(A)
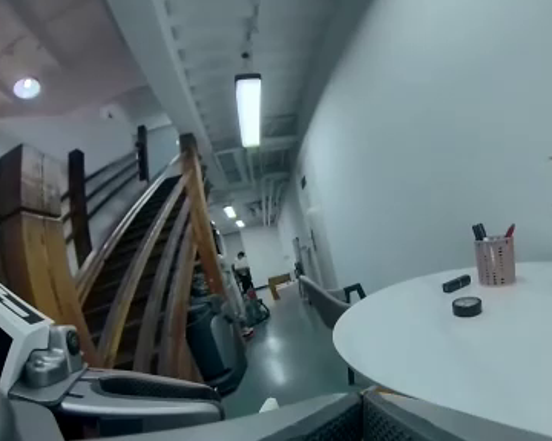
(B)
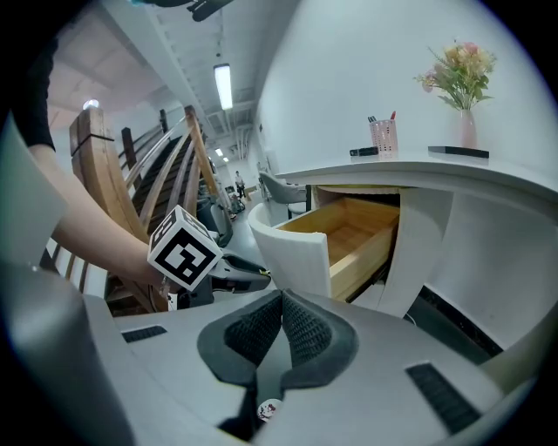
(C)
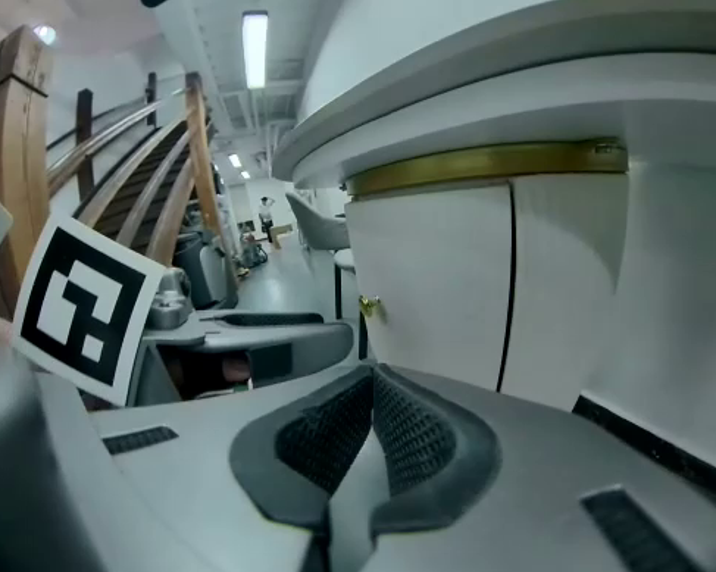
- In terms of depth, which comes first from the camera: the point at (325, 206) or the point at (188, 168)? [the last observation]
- the point at (188, 168)
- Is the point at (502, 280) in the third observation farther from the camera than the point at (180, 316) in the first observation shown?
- nope
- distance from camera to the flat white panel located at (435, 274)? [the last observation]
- 0.19 m
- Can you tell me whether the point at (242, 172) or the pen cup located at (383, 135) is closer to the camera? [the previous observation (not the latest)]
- the pen cup located at (383, 135)
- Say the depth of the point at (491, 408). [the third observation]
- 0.07 m
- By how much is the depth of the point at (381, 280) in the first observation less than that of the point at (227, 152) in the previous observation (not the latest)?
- 2.40 m
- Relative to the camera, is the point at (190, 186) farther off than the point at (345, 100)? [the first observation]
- yep
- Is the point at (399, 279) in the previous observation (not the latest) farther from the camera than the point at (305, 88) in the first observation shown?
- nope
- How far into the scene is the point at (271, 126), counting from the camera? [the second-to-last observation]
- 2.04 m
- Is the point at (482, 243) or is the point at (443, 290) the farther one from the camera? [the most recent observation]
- the point at (443, 290)
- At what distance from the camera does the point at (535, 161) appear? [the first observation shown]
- 0.37 m
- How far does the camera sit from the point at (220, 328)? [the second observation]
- 0.05 m
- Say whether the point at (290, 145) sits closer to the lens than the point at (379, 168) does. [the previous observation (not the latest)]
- nope
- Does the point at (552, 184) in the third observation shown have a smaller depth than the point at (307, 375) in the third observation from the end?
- yep
